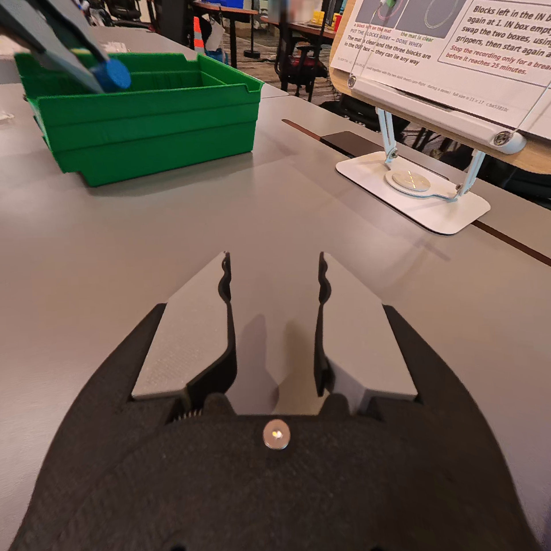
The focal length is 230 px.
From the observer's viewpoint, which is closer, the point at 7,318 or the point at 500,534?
the point at 500,534

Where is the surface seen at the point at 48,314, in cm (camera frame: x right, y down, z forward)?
(-19.2, 3.3, 19.6)

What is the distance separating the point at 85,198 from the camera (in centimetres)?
29.8

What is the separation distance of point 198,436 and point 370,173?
0.461 m

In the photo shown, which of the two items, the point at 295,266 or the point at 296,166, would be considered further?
the point at 296,166

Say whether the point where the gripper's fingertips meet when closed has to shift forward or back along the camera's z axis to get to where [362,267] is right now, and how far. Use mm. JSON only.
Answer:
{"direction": "forward", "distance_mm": 114}

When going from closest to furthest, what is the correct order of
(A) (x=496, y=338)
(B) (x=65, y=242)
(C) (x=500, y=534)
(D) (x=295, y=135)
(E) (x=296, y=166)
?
(C) (x=500, y=534)
(A) (x=496, y=338)
(B) (x=65, y=242)
(E) (x=296, y=166)
(D) (x=295, y=135)

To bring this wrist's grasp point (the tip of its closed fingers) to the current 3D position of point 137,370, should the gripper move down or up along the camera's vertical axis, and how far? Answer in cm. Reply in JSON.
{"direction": "down", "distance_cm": 4.2}

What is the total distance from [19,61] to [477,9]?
556mm

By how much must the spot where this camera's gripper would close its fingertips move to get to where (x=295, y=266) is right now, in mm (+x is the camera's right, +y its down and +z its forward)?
(23, 4, 106)

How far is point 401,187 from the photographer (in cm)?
38.1

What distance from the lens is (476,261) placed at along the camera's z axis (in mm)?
293

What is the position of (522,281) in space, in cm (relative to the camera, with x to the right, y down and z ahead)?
(29.5, 0.8, 27.7)

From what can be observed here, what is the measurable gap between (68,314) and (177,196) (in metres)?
0.192

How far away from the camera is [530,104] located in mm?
206

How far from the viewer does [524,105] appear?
0.208m

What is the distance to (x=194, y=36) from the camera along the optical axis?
263.3cm

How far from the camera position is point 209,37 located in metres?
3.444

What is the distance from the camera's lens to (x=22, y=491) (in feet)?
0.425

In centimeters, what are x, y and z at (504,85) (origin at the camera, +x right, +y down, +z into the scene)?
(21.3, -17.7, 21.5)

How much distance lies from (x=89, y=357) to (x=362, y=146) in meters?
0.574

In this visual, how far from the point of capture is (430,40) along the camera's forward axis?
0.814 ft

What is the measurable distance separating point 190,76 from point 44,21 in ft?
0.796

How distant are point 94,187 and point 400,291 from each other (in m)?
0.409

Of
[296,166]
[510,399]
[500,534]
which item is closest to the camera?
[500,534]

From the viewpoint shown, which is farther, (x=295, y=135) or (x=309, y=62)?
(x=309, y=62)

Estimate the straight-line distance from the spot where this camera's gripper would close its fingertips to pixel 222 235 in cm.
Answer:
14.5
